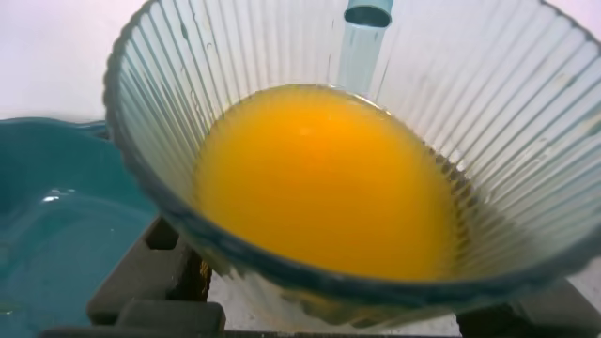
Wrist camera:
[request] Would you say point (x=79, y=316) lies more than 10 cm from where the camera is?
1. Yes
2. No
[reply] 1
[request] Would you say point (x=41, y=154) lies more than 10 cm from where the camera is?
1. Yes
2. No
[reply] 1
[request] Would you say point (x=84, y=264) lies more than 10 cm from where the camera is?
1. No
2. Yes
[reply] 2
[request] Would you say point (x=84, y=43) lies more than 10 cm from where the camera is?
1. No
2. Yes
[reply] 2
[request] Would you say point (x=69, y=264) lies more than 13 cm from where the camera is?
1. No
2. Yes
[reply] 2
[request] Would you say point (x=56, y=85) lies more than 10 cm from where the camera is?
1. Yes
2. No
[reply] 1
